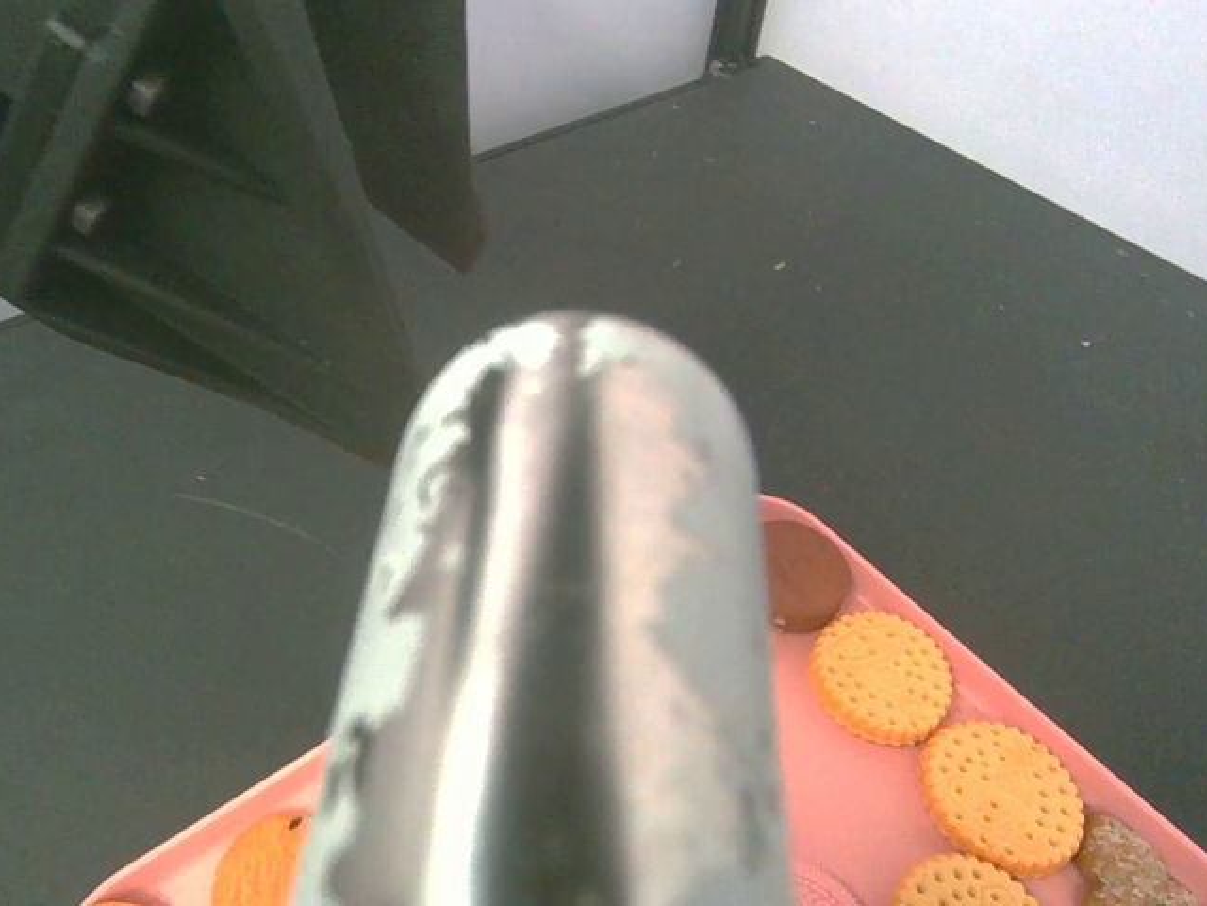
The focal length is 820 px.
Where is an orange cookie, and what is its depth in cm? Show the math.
Pixel: (879, 669)
Edges: (811, 678), (951, 678)
Apparent size = 951 − 811 = 140 px
Real size ≈ 4.8 cm
Distance = focal length × real size / apparent size = 820 × 4.8 / 140 = 28.1 cm
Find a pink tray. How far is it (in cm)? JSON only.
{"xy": [864, 831], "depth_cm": 25.9}
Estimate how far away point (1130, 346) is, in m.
0.410
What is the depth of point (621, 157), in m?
0.535
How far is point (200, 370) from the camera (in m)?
0.134
